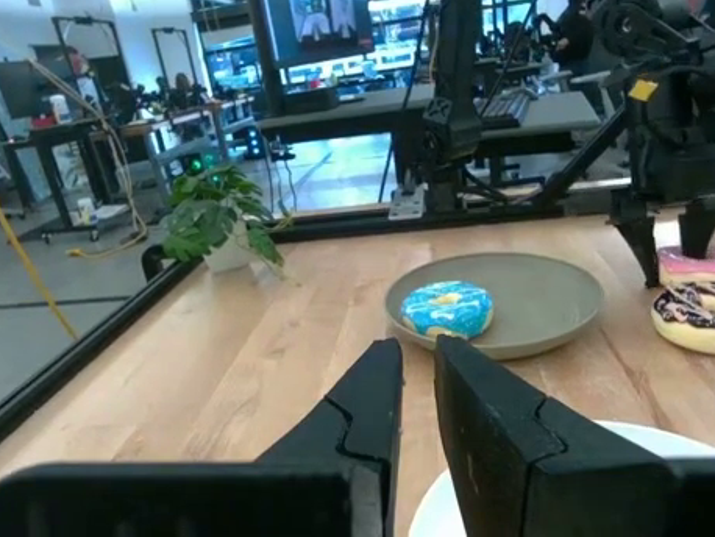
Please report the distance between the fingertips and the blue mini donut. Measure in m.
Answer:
about 0.338 metres
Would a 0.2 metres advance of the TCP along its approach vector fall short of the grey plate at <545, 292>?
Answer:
yes
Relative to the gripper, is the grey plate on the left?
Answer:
no
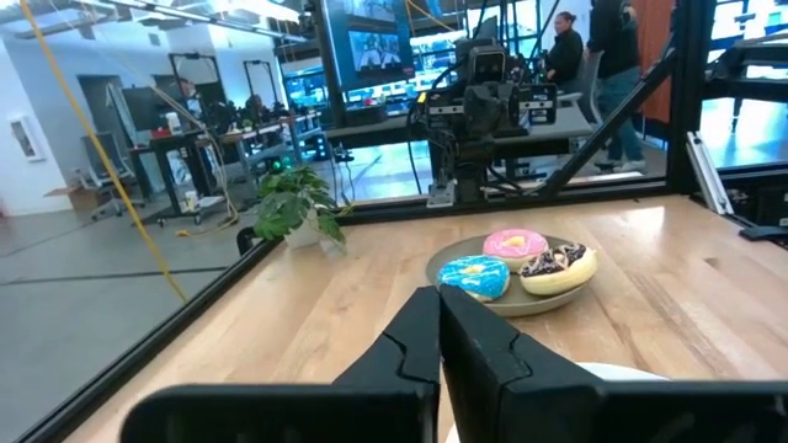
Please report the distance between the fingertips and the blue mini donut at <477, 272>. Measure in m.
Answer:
about 0.361 metres
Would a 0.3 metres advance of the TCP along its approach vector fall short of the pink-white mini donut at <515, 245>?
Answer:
yes
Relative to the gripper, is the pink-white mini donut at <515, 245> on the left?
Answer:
no
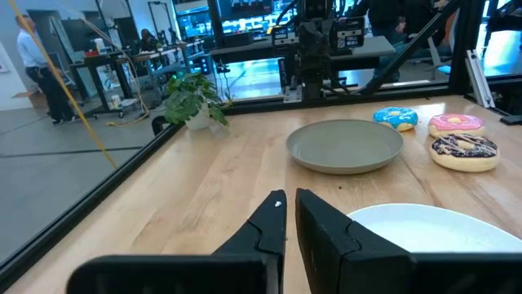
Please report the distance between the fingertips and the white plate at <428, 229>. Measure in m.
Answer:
about 0.241 metres
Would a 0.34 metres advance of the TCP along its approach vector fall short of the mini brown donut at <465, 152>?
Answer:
no
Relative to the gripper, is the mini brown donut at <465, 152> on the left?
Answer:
no
